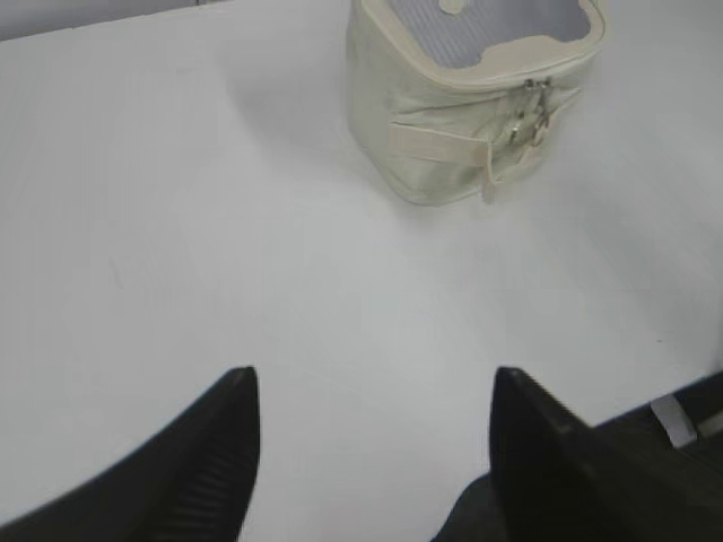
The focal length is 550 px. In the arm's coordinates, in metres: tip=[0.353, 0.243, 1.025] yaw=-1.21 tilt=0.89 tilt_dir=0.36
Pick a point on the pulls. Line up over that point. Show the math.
Pulls: pixel (542, 99)
Spot straight below the gripper: (361, 523)
Offset right in the image ≈ 0.130 m
Offset up in the image ≈ 0.280 m
Image right, in the arm's axes = (cos(yaw), sin(yaw)) = (cos(-1.21), sin(-1.21)) = (0.353, -0.936)
Image up, in the arm's axes = (-sin(yaw), cos(yaw)) = (0.936, 0.353)
Move = offset right * image right + offset up * image up = 0.130 * (0.353, -0.936) + 0.280 * (0.936, 0.353) = (0.308, -0.023) m
Goal = tip + move = (0.353, 0.243) + (0.308, -0.023) = (0.661, 0.220) m
Distance to move = sqrt(0.308^2 + (-0.023)^2) = 0.309 m
Lined up already (within 0.02 m)? 0.309 >= 0.02, so no
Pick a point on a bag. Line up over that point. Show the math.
Bag: pixel (430, 146)
Spot straight below the gripper: (361, 523)
Offset right in the image ≈ 0.049 m
Offset up in the image ≈ 0.258 m
Image right, in the arm's axes = (cos(yaw), sin(yaw)) = (cos(-1.21), sin(-1.21)) = (0.353, -0.936)
Image up, in the arm's axes = (-sin(yaw), cos(yaw)) = (0.936, 0.353)
Move = offset right * image right + offset up * image up = 0.049 * (0.353, -0.936) + 0.258 * (0.936, 0.353) = (0.259, 0.045) m
Goal = tip + move = (0.353, 0.243) + (0.259, 0.045) = (0.612, 0.288) m
Distance to move = sqrt(0.259^2 + 0.045^2) = 0.263 m
Lined up already (within 0.02 m)? 0.263 >= 0.02, so no
